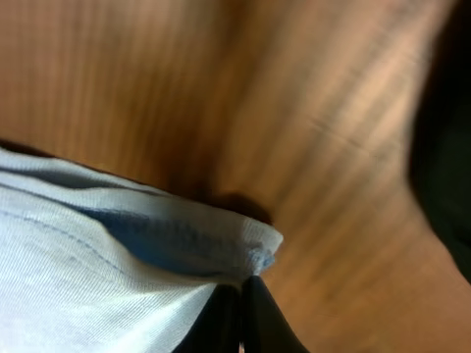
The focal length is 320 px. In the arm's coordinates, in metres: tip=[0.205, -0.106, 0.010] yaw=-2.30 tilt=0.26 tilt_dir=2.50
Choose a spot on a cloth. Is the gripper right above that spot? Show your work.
Cloth: at (80, 259)
Spot straight below the gripper: (239, 253)
Gap right in the image ≈ -0.053 m
Gap up in the image ≈ -0.002 m
Image right, in the arm's axes = (cos(yaw), sin(yaw)) = (cos(-2.30), sin(-2.30)) = (-0.666, -0.746)
Image up, in the arm's axes = (-sin(yaw), cos(yaw)) = (0.746, -0.666)
Move = gap right · image right + gap up · image up = -0.053 · (-0.666, -0.746) + (-0.002) · (0.746, -0.666) = (0.034, 0.041) m
Goal = tip + move = (0.205, -0.106) + (0.034, 0.041) = (0.239, -0.065) m
Length of the move = √(0.034² + 0.041²) = 0.053 m
Lined up (within 0.02 m)? 0.053 ≥ 0.02, so no
